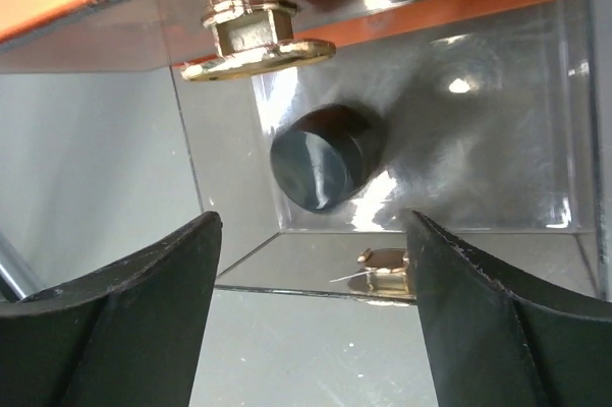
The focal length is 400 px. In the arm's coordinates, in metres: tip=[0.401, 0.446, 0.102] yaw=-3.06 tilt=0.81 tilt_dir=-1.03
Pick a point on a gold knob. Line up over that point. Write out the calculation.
Gold knob: at (257, 46)
Where the gripper would land: (374, 183)
Error right in the image ≈ 0.004 m
Error up in the image ≈ 0.057 m
Image right, in the arm's axes = (cos(yaw), sin(yaw)) = (cos(-3.06), sin(-3.06)) = (-0.997, -0.082)
Image up, in the arm's axes = (-sin(yaw), cos(yaw)) = (0.082, -0.997)
Move = error right × image right + error up × image up = 0.004 × (-0.997, -0.082) + 0.057 × (0.082, -0.997) = (0.001, -0.057) m
New position = tip + move = (0.401, 0.446) + (0.001, -0.057) = (0.402, 0.389) m
Distance to move = √(0.001² + (-0.057)²) = 0.057 m
Lined up before the move (within 0.02 m)? 0.057 ≥ 0.02, so no
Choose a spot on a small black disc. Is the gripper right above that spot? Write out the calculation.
Small black disc: at (324, 158)
Where the gripper would land: (374, 183)
Error right in the image ≈ 0.004 m
Error up in the image ≈ 0.024 m
Image right, in the arm's axes = (cos(yaw), sin(yaw)) = (cos(-3.06), sin(-3.06)) = (-0.997, -0.082)
Image up, in the arm's axes = (-sin(yaw), cos(yaw)) = (0.082, -0.997)
Move = error right × image right + error up × image up = 0.004 × (-0.997, -0.082) + 0.024 × (0.082, -0.997) = (-0.002, -0.024) m
New position = tip + move = (0.401, 0.446) + (-0.002, -0.024) = (0.399, 0.422) m
Distance to move = √((-0.002)² + (-0.024)²) = 0.024 m
Lined up (within 0.02 m)? 0.024 ≥ 0.02, so no
